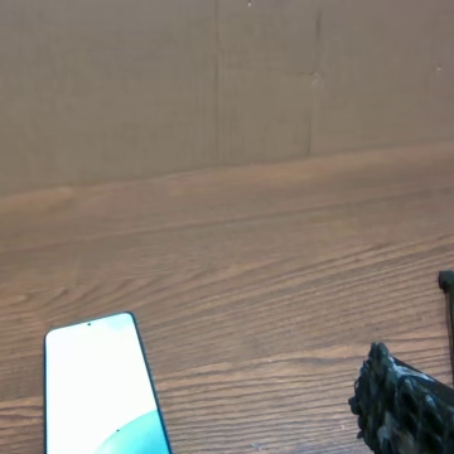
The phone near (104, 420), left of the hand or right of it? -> Left
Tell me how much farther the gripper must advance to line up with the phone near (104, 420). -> 11.0 cm
